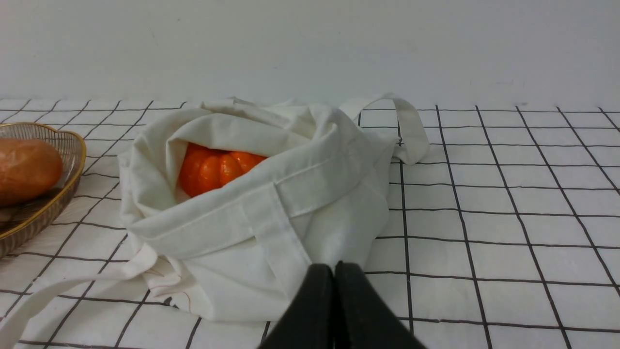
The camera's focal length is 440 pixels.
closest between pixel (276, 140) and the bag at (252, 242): the bag at (252, 242)
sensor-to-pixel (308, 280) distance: 10.3 cm
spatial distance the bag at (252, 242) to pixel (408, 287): 12.5 cm
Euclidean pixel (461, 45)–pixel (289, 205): 34.7 cm
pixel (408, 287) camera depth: 32.6 cm
